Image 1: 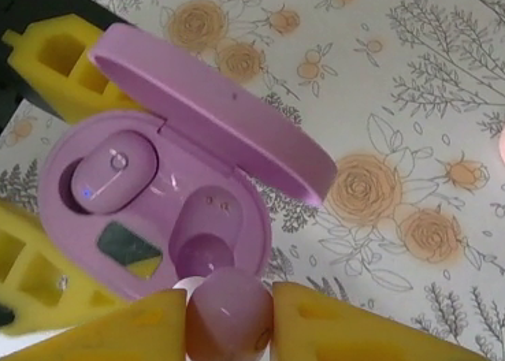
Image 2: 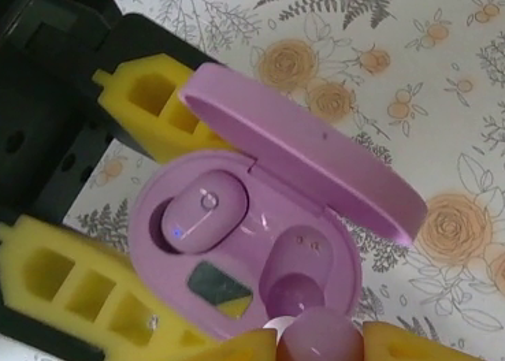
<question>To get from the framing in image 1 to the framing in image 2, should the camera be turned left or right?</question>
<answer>left</answer>
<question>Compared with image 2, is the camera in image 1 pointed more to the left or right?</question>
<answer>right</answer>
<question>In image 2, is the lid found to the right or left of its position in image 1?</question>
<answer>right</answer>
